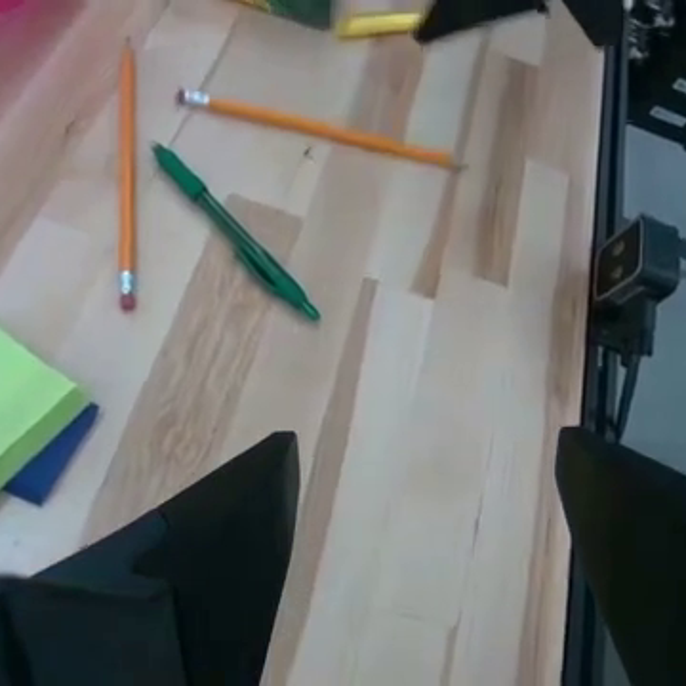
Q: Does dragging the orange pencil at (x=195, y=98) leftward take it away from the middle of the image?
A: Yes.
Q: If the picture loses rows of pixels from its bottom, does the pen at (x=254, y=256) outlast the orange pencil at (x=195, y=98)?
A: No.
